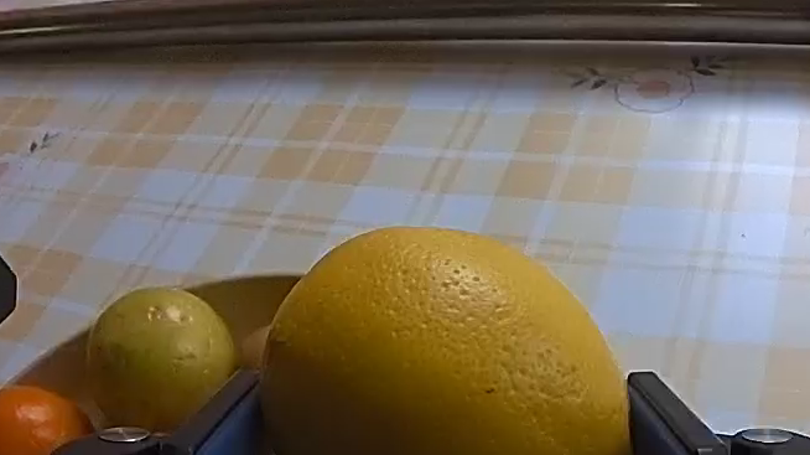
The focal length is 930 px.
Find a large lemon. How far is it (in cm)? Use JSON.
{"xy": [446, 399], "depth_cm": 10.9}
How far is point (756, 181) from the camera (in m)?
0.308
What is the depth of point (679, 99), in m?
0.352
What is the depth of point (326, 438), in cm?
11.4
